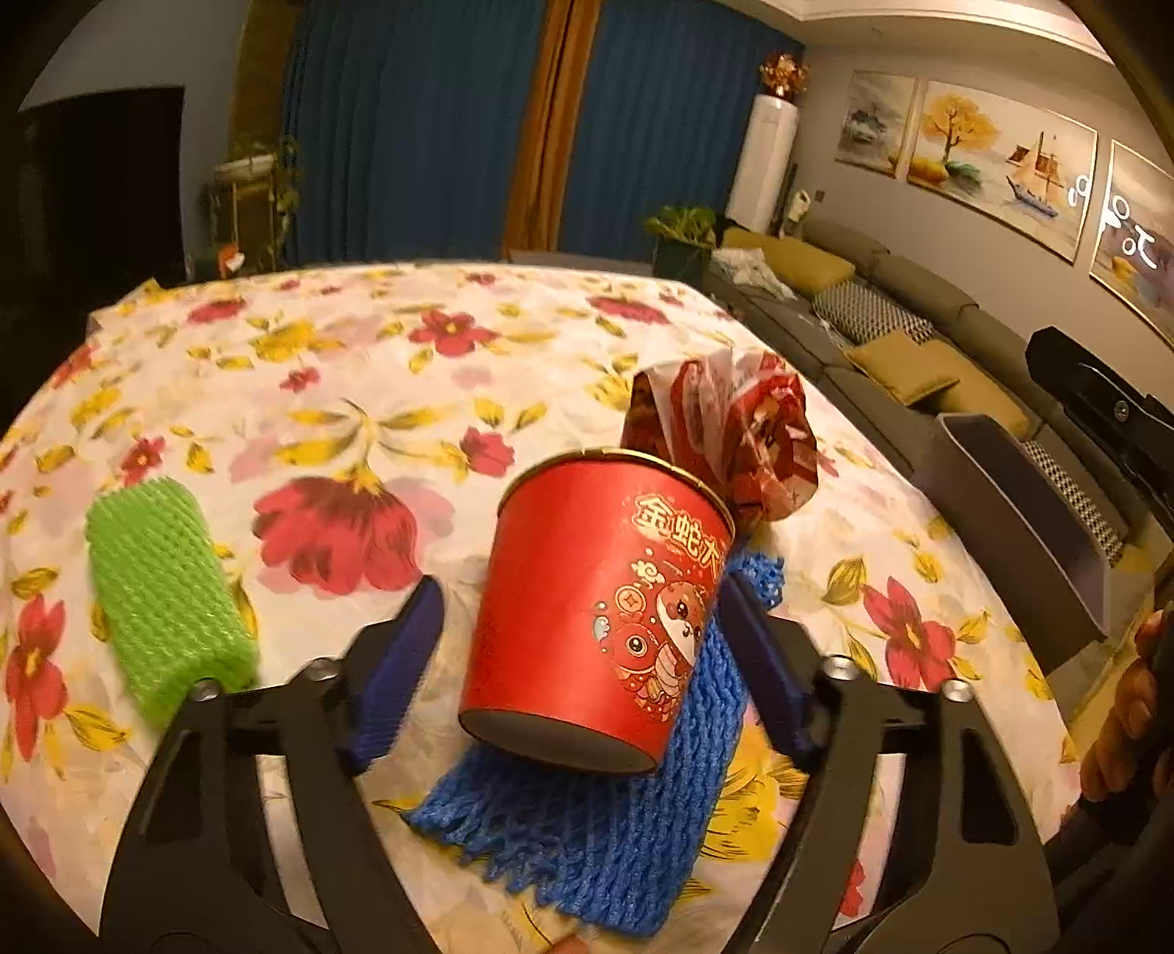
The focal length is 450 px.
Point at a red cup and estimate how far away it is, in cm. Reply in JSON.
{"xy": [609, 544], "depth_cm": 10.4}
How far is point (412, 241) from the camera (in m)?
2.653
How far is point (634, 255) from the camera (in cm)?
309.7
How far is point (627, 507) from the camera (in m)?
0.111
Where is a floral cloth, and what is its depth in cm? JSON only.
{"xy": [348, 422], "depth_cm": 22.2}
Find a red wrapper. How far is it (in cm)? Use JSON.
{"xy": [727, 419], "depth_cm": 18.2}
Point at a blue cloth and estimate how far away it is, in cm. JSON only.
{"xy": [670, 87], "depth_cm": 224.9}
